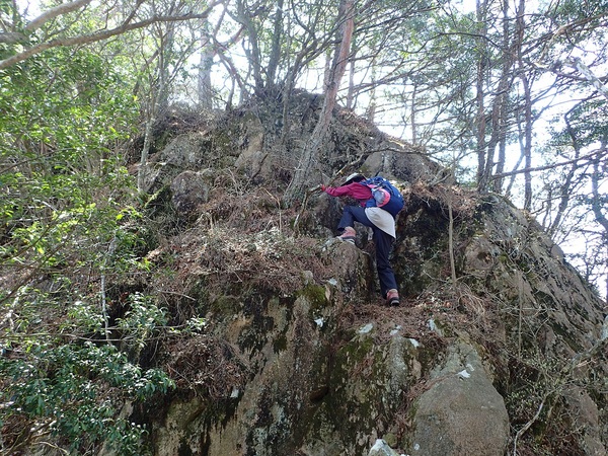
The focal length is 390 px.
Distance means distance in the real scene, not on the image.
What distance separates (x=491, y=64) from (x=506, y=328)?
20.8ft

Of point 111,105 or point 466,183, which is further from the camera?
point 466,183

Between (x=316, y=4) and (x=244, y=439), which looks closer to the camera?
(x=244, y=439)

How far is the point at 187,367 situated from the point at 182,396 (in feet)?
1.19

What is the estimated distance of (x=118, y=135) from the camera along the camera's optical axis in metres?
4.34

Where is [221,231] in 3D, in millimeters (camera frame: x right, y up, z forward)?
(-1418, -61, 6629)

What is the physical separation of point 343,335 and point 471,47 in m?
7.55

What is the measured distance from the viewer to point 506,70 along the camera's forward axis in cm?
863

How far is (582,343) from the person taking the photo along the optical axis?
593 centimetres

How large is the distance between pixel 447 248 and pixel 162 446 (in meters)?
5.51

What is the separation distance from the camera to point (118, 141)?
9.25m

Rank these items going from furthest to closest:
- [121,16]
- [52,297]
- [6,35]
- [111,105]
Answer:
[121,16], [52,297], [111,105], [6,35]

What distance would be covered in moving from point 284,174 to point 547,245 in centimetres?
592

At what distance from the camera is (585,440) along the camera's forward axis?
4586 millimetres

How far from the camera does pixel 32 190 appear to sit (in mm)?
3912

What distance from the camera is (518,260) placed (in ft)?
22.6

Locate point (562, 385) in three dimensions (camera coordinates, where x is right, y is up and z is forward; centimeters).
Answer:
(305, -186, 455)

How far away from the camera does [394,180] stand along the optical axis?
900cm

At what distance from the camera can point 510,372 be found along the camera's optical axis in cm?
524

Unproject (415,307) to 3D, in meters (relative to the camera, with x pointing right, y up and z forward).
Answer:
(1.71, -1.22, 5.90)

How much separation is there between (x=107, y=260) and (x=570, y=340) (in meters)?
6.82

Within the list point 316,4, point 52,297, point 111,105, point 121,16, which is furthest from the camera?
point 121,16
